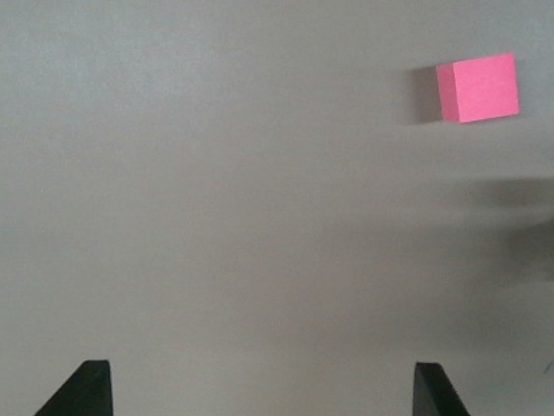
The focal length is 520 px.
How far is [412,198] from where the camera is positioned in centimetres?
57.3

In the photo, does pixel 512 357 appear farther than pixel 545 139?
Yes

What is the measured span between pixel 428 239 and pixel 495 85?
0.609ft

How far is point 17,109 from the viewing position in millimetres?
567

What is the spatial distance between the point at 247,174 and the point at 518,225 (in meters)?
0.314

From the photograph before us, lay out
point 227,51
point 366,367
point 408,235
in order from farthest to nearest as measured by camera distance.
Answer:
point 366,367 → point 408,235 → point 227,51

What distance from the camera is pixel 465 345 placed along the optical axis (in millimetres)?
610

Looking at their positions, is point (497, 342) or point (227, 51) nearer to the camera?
point (227, 51)

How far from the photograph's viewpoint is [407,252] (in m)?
0.587

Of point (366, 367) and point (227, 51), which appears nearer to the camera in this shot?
point (227, 51)

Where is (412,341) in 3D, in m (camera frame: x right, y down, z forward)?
(0.163, 0.159, 0.611)

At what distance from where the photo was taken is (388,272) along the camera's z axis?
1.947 feet

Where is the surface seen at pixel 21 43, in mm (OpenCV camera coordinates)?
(-272, -177, 551)

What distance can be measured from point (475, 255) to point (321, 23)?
0.312m

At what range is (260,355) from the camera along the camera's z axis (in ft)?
2.040

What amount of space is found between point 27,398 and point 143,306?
0.640 feet

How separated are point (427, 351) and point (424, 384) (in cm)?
51.1

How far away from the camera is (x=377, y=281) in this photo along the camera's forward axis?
0.596 m

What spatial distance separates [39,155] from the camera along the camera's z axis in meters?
0.577

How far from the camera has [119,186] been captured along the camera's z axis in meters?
0.582

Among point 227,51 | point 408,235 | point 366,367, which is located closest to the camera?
point 227,51

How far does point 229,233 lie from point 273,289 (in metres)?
0.083

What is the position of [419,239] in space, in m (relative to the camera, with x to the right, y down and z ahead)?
(0.163, 0.035, 0.583)
